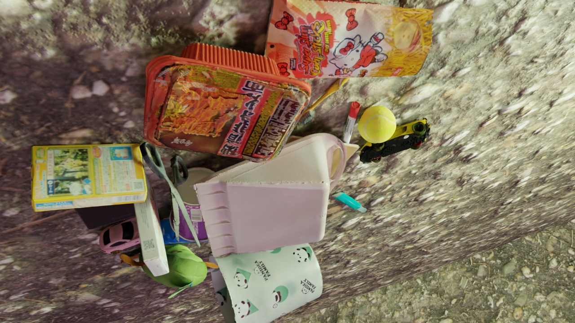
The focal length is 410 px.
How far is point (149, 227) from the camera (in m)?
0.66
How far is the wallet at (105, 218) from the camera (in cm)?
72.3
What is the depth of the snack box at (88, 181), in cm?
57.0
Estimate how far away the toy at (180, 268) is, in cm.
89.0
